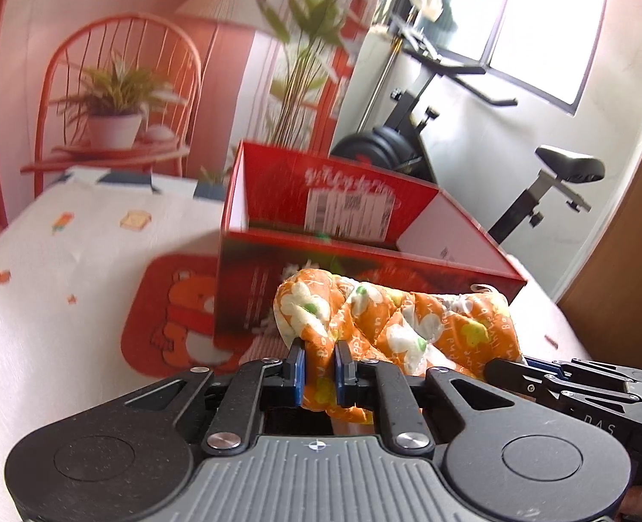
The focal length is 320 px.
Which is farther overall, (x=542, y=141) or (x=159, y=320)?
(x=542, y=141)

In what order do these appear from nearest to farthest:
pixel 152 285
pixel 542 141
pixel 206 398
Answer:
pixel 206 398 < pixel 152 285 < pixel 542 141

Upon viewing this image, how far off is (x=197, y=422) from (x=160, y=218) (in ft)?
1.362

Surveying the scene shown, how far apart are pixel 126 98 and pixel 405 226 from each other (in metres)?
0.683

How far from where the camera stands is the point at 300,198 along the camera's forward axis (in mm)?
441

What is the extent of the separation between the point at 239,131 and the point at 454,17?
135.6 centimetres

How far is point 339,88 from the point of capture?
3.114ft

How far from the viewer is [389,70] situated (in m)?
1.381

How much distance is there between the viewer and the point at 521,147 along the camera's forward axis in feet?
3.390

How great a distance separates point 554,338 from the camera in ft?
1.498

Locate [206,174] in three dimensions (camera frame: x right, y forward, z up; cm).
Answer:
(-33.3, 86.8, 25.3)

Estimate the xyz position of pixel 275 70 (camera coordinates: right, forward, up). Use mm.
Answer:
(-126, 781, 535)

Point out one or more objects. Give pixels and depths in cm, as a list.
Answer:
- open red strawberry box [367,259]: 23.8 cm
- exercise bike [571,165]: 66.6 cm
- white cloth [67,259]: 29.6 cm
- orange quilted oven mitt [392,319]: 18.8 cm
- orange bear mat [174,315]: 29.3 cm

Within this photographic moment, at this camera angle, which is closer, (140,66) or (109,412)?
(109,412)

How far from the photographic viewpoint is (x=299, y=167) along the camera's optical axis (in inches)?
16.36

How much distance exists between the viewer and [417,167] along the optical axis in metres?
1.126

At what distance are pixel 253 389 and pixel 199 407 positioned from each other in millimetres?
17

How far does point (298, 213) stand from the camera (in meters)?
0.453
